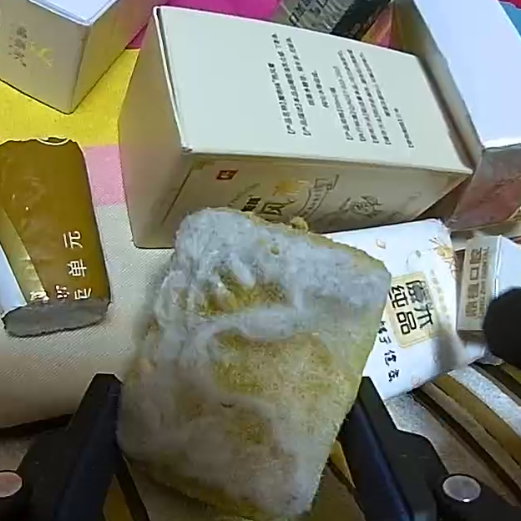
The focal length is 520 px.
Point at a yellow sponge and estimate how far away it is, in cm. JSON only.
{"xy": [252, 364], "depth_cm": 9.4}
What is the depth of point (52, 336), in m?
0.132
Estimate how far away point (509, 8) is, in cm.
38.0
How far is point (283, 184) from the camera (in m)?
0.130
